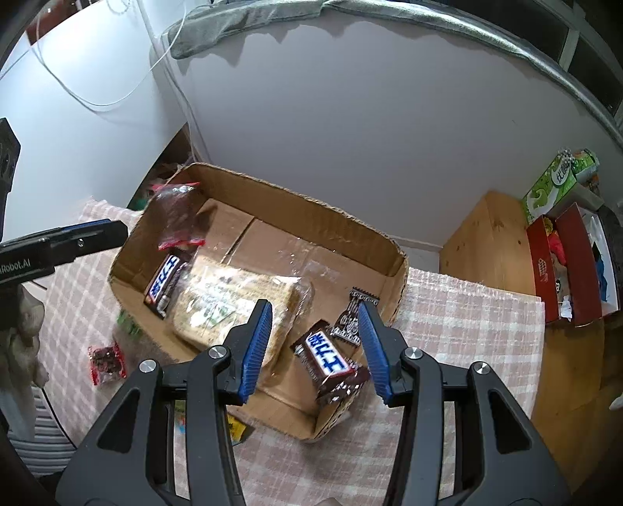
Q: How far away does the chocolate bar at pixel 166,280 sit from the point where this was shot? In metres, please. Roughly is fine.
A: About 0.22 metres
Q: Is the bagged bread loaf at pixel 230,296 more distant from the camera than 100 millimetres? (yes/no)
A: Yes
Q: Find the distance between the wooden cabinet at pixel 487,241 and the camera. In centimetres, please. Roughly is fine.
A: About 56 centimetres
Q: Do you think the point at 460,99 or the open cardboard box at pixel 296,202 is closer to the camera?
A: The open cardboard box at pixel 296,202
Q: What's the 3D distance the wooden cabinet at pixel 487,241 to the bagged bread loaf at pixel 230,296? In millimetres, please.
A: About 685 millimetres
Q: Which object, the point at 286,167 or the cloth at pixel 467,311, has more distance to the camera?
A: The point at 286,167
